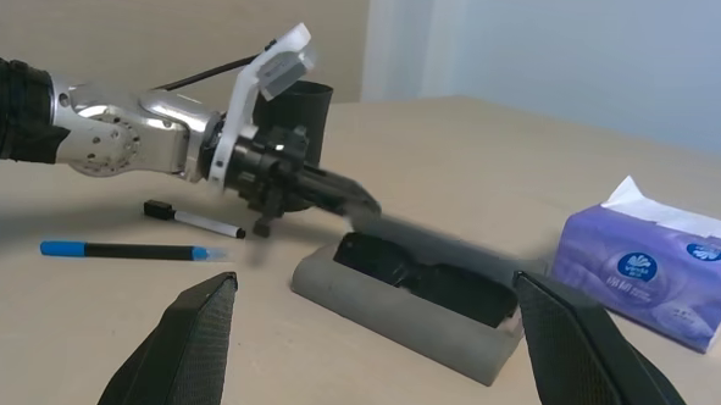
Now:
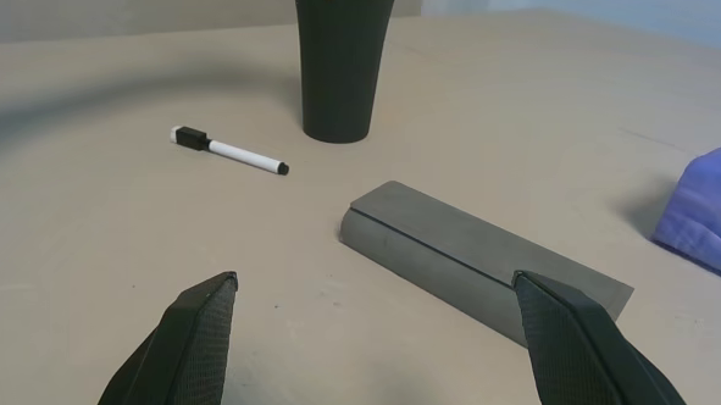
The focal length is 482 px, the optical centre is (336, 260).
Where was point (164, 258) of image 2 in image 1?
[139, 309]
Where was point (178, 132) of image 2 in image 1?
[146, 204]
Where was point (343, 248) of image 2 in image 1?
[294, 296]
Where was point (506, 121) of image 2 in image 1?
[432, 190]
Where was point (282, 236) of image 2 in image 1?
[242, 288]
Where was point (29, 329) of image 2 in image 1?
[21, 372]
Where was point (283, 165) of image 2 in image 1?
[241, 230]
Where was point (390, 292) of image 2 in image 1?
[336, 330]
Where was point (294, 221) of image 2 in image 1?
[252, 276]
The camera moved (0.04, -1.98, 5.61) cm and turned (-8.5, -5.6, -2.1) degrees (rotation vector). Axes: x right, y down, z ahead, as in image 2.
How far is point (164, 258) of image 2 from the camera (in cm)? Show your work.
Same point in image 1: (139, 309)
Lens distortion: small
With the camera's turn undone = (139, 309) rotated by (8.5, 5.6, 2.1) degrees = (192, 231)
Shift in x = 192 - 164 = 28 px
Pixels from centre = 192 - 336 = -144 px
Depth = (focal length * move right - pixels from centre * move ahead) / shift = (482 * 0.04 - (-144) * 5.61) / 28 = (19.28 - (-807.84)) / 28 = 827.12 / 28 = 29.5 cm
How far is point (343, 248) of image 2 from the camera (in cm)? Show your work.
Same point in image 1: (294, 296)
Lens distortion: small
With the camera's turn undone = (294, 296) rotated by (8.5, 5.6, 2.1) degrees = (341, 224)
Shift in y = 224 - 248 = -24 px
Pixels from centre = 224 - 260 = -36 px
Depth = (focal length * move down - pixels from centre * move ahead) / shift = (482 * (-1.98) - (-36) * 5.61) / (-24) = (-954.36 - (-201.96)) / (-24) = -752.4 / (-24) = 31.3 cm
